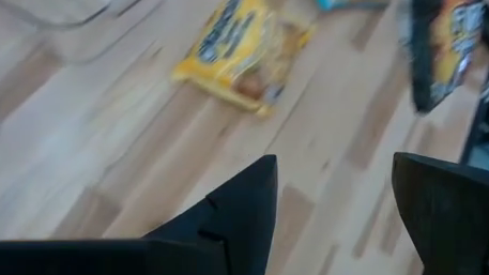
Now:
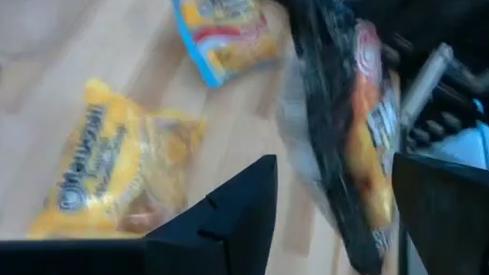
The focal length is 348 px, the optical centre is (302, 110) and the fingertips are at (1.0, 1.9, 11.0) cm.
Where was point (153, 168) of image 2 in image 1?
[267, 50]
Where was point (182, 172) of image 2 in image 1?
[287, 62]
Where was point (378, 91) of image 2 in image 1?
out of view
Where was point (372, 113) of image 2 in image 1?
[459, 11]
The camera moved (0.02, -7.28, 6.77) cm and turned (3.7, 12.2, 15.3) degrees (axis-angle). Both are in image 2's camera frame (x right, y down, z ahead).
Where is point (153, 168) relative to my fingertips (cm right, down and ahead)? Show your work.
In image 1: (267, 50)
Lens distortion: small
With the camera's turn undone = (267, 50) rotated by (-3.7, -12.2, -15.3) degrees = (178, 92)
Disparity in y = 92 - 168 = -76 px
Pixels from centre = 92 - 110 = -18 px
Depth = (focal length · move down - pixels from centre · move ahead) / disparity = (348 · (-7.28) - (-18) · 6.77) / (-76) = (-2533.44 - (-121.86)) / (-76) = -2411.58 / (-76) = 31.7 cm
Right of the camera = (x - centre x) · depth / focal length = (153 - 302) · 31.7 / 348 = -13.6 cm
Down from the camera = (y - centre y) · depth / focal length = (168 - 110) · 31.7 / 348 = 5.3 cm
Offset = (right, down, depth) - fingertips = (-13.6, 5.3, 31.7) - (1.0, 1.9, 11.0) = (-14.6, 3.4, 20.7) cm
Is that point where the fingertips would close? no
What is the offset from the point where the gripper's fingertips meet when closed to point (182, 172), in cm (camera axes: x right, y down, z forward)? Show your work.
In image 1: (287, 62)
Lens distortion: small
With the camera's turn undone = (287, 62) rotated by (-3.7, -12.2, -15.3) degrees = (202, 99)
Disparity in y = 99 - 172 = -73 px
Pixels from centre = 99 - 110 = -11 px
Depth = (focal length · move down - pixels from centre · move ahead) / disparity = (348 · (-7.28) - (-11) · 6.77) / (-73) = (-2533.44 - (-74.47)) / (-73) = -2458.97 / (-73) = 33.7 cm
Right of the camera = (x - centre x) · depth / focal length = (182 - 302) · 33.7 / 348 = -11.6 cm
Down from the camera = (y - centre y) · depth / focal length = (172 - 110) · 33.7 / 348 = 6.0 cm
Offset = (right, down, depth) - fingertips = (-11.6, 6.0, 33.7) - (1.0, 1.9, 11.0) = (-12.6, 4.1, 22.7) cm
Is that point where the fingertips would close? no
